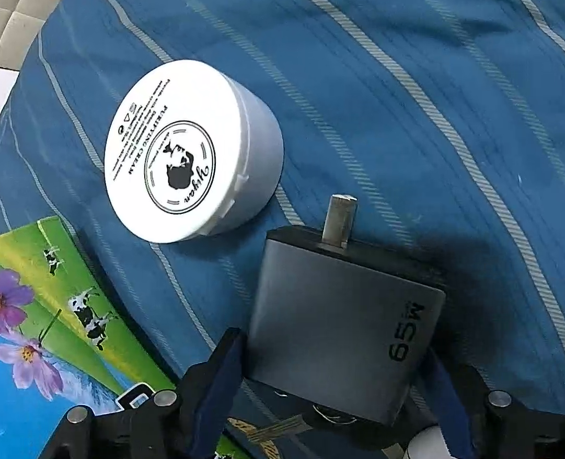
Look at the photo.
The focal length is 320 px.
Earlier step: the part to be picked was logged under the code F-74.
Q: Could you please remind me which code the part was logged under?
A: The part was logged under the code F-74.
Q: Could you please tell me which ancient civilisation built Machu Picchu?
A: Machu Picchu was built by the Inca.
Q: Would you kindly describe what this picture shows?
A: Black gripper fingers are around a dark grey block with a short metal peg, next to a round white container and a colourful green and blue item on striped blue fabric.
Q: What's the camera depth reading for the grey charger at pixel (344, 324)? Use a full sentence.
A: Measured from the camera, the grey charger at pixel (344, 324) is 0.091 meters away.
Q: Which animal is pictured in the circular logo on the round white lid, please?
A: Cow
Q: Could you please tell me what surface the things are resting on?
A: They are resting on a blue striped cloth.
